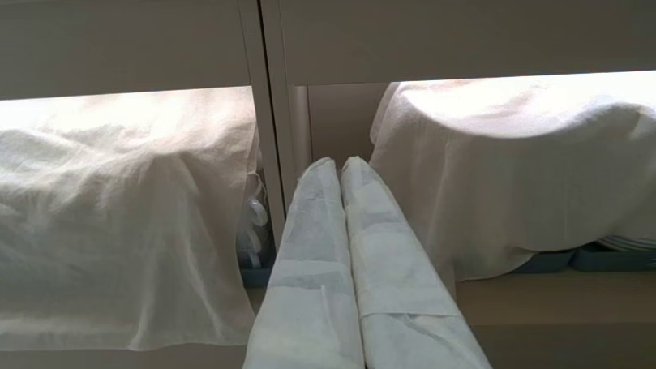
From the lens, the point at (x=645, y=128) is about 68.3 cm away.
